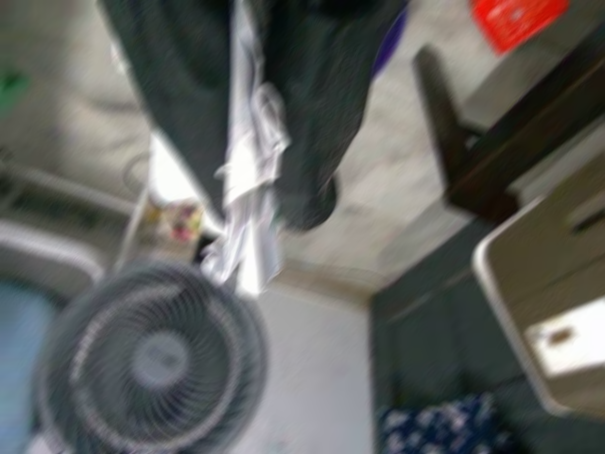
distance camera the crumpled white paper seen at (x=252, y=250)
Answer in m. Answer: 0.086
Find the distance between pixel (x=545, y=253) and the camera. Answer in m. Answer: 0.408
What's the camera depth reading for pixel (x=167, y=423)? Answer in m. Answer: 0.430
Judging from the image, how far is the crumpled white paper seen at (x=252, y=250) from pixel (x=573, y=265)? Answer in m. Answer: 0.407
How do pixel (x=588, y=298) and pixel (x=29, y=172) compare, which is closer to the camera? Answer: pixel (x=588, y=298)
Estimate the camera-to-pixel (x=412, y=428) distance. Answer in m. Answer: 1.081
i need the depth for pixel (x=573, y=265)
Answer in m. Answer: 0.381
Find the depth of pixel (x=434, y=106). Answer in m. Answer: 0.690
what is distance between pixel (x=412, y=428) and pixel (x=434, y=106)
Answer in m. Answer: 0.873
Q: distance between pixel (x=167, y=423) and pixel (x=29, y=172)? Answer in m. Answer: 0.836
